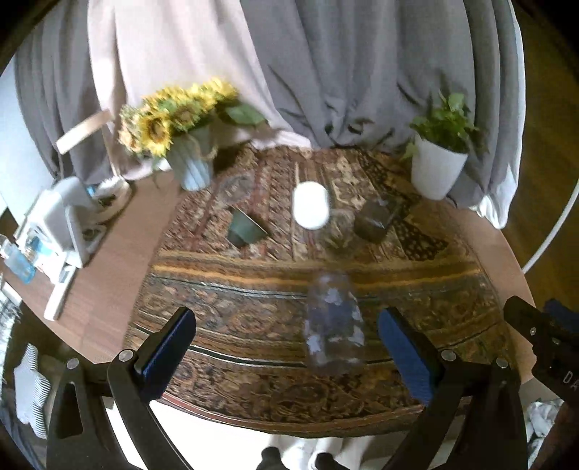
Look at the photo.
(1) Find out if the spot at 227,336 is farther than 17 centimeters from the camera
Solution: yes
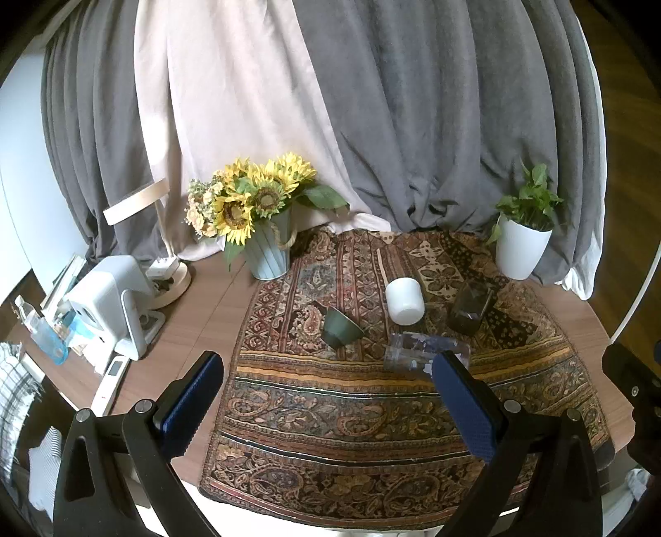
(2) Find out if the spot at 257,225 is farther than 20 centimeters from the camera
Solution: yes
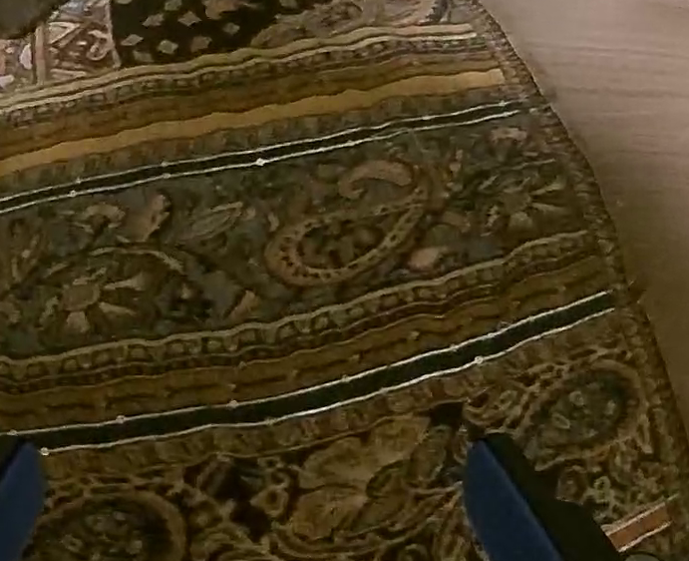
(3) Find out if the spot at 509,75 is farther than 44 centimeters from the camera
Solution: no
